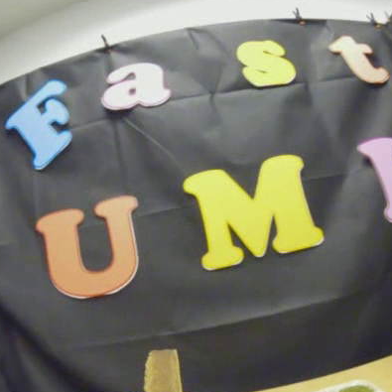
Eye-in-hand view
1. Depth comparison between the surface at 114,115 and the surface at 292,280: which is farther?
the surface at 114,115
2. What is the true 3D distance from the surface at 114,115 to the surface at 110,196?
31.5 centimeters
3. Next: the surface at 142,148 or the surface at 90,339, which is closer to the camera?
the surface at 90,339
